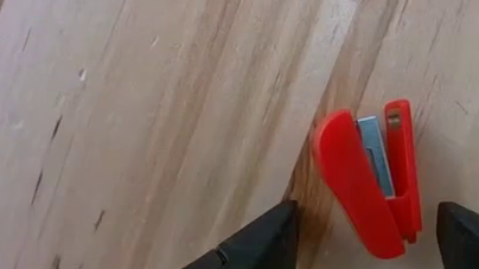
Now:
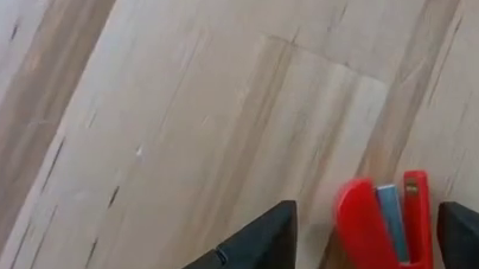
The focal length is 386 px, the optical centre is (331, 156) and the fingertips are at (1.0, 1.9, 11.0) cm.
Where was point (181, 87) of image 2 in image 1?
[127, 3]
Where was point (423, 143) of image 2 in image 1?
[393, 66]
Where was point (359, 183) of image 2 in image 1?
[337, 115]
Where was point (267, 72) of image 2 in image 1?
out of view
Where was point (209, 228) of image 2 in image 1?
[165, 160]
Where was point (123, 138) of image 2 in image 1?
[64, 61]
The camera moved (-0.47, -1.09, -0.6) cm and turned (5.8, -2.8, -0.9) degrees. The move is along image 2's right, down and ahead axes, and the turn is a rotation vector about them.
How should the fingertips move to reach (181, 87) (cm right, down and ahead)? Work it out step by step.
In image 1: (127, 3)
Lens distortion: small
Without the rotation = (127, 3) rotated by (-5.8, 2.8, 0.9) degrees = (159, 47)
Disparity in y = 47 − 87 = -40 px
Pixels from centre = 47 − 156 = -109 px
Depth = (focal length × move down − pixels from centre × move ahead) ÷ disparity = (386 × (-1.09) − (-109) × (-0.6)) ÷ (-40) = (-420.74 − 65.4) ÷ (-40) = -486.14 ÷ (-40) = 12.2 cm
Right of the camera = (x − centre x) × depth ÷ focal length = (181 − 331) × 12.2 ÷ 386 = -4.7 cm
Down from the camera = (y − centre y) × depth ÷ focal length = (87 − 156) × 12.2 ÷ 386 = -2.2 cm
From the fingertips = (right, down, depth) − fingertips = (-4.7, -2.2, 12.2) − (1.0, 1.9, 11.0) = (-5.7, -4.1, 1.2) cm
Between the fingers? no
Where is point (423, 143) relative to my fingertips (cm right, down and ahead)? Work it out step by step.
In image 1: (393, 66)
Lens distortion: small
Without the rotation = (393, 66) rotated by (-5.8, 2.8, 0.9) degrees = (412, 107)
Disparity in y = 107 − 143 = -36 px
Pixels from centre = 107 − 156 = -49 px
Depth = (focal length × move down − pixels from centre × move ahead) ÷ disparity = (386 × (-1.09) − (-49) × (-0.6)) ÷ (-36) = (-420.74 − 29.4) ÷ (-36) = -450.14 ÷ (-36) = 12.5 cm
Right of the camera = (x − centre x) × depth ÷ focal length = (423 − 331) × 12.5 ÷ 386 = 3.0 cm
Down from the camera = (y − centre y) × depth ÷ focal length = (143 − 156) × 12.5 ÷ 386 = -0.4 cm
From the fingertips = (right, down, depth) − fingertips = (3.0, -0.4, 12.5) − (1.0, 1.9, 11.0) = (2.0, -2.3, 1.5) cm
Between the fingers? no
